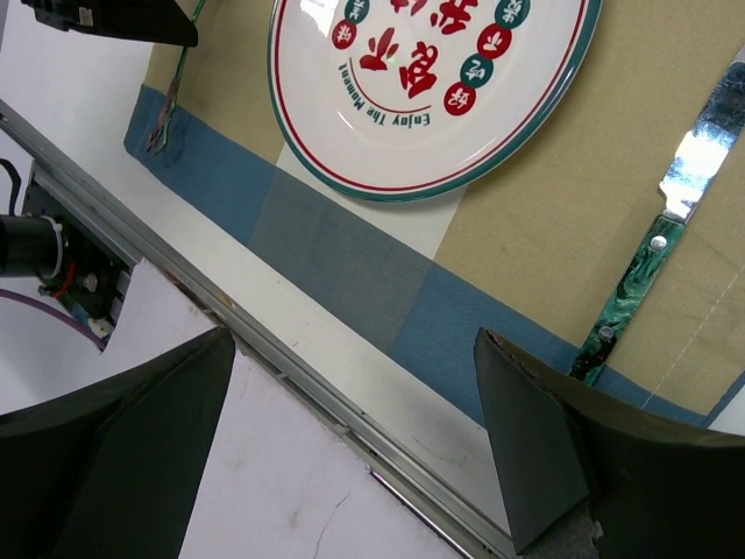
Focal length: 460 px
- Estimate the camera's range to the knife seen at (704,148). (in millimeters)
- Approximately 195 millimetres.
- Sideways adjustment for the knife seen at (704,148)? (in millimeters)
- 149 millimetres to the right.
